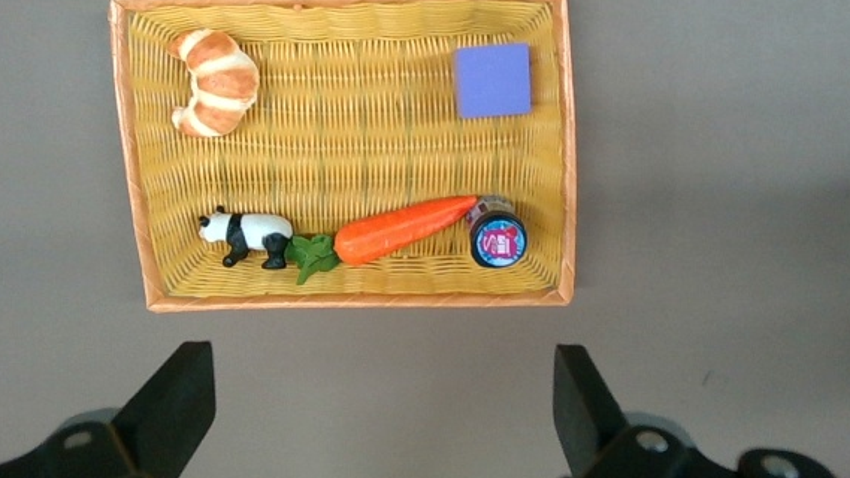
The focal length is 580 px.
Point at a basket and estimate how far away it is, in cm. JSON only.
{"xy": [353, 132], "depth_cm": 56.7}
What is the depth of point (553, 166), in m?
0.525
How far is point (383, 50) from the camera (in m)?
0.556
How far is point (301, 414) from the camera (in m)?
0.611
